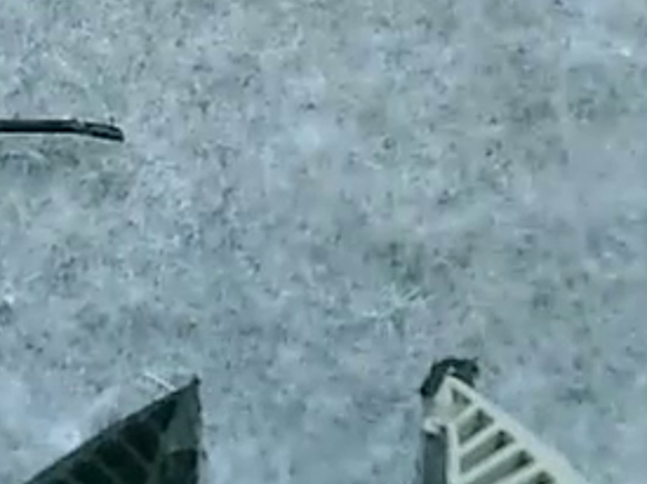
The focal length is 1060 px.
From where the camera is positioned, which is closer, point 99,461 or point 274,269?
point 99,461

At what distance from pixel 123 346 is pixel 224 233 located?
0.82 inches

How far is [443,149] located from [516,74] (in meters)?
0.014

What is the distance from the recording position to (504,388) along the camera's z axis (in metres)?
0.136

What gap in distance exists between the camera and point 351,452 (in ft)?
0.451

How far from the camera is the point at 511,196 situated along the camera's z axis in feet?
0.462

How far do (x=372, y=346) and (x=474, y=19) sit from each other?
0.152 feet

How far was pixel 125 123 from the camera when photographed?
0.494 feet

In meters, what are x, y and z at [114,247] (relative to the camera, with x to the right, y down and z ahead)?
(-0.029, 0.001, 0.147)

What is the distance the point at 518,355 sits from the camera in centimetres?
13.7

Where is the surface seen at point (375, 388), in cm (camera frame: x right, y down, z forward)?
(0.7, 1.9, 13.9)

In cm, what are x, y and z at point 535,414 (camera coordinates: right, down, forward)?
(2.6, 2.2, 13.5)

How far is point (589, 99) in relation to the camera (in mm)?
142

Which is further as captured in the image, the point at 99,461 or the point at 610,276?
the point at 610,276

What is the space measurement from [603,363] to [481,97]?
0.038 metres

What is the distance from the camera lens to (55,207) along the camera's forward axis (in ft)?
0.491

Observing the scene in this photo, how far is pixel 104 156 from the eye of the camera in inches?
5.91

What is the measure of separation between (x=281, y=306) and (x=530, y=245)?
33mm

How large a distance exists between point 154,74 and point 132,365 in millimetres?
42

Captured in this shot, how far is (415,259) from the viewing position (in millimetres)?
141
